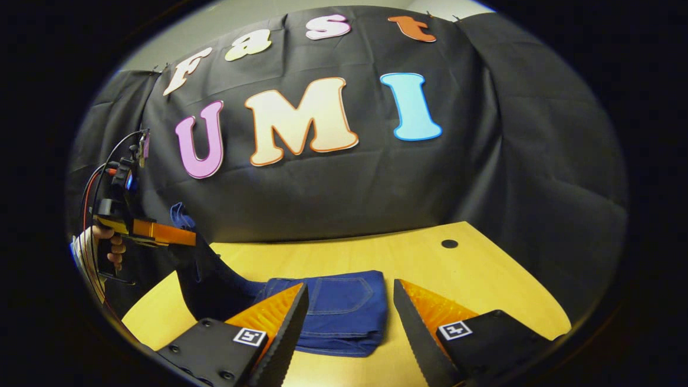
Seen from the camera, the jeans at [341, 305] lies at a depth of 29.7 cm.
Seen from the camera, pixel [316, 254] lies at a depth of 58.0 cm.
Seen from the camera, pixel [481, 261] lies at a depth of 38.0 cm.
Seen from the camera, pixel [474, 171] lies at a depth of 60.2 cm.
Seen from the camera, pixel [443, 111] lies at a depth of 54.1 cm.
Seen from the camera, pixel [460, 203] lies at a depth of 63.7 cm.
